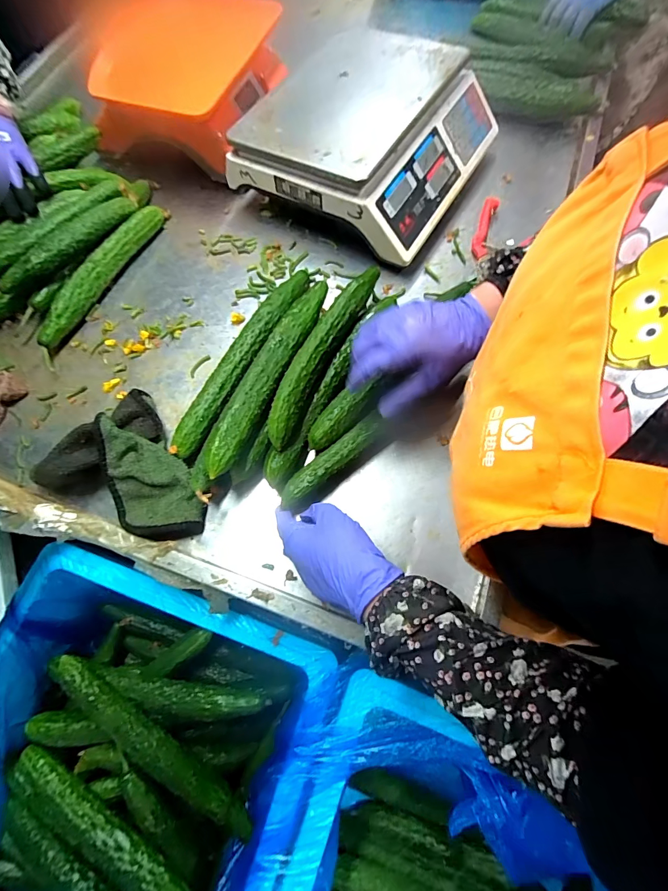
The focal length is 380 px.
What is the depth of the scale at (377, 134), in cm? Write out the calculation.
Edges: (264, 96), (462, 191)
True span: about 33.4 cm
Span in pixels = sqrt((462 - 264)^2 + (191 - 96)^2) = 220 px
Distance from the camera = focal length * true span / span in pixels = 380 * 33.4 / 220 = 57.7 cm
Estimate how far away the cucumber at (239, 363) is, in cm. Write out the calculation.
Edges: (299, 271), (176, 456)
True span: about 28.8 cm
Span in pixels = sqrt((299 - 176)^2 + (456 - 271)^2) = 222 px
Distance from the camera = focal length * true span / span in pixels = 380 * 28.8 / 222 = 49.3 cm
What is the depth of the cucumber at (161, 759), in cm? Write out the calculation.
Edges: (51, 664), (249, 834)
True span: about 30.3 cm
Span in pixels = sqrt((249 - 51)^2 + (834 - 664)^2) = 261 px
Distance from the camera = focal length * true span / span in pixels = 380 * 30.3 / 261 = 44.1 cm
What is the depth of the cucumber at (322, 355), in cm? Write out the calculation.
Edges: (372, 267), (271, 446)
True span: about 25.0 cm
Span in pixels = sqrt((372 - 271)^2 + (446 - 267)^2) = 206 px
Distance from the camera = focal length * true span / span in pixels = 380 * 25.0 / 206 = 46.1 cm
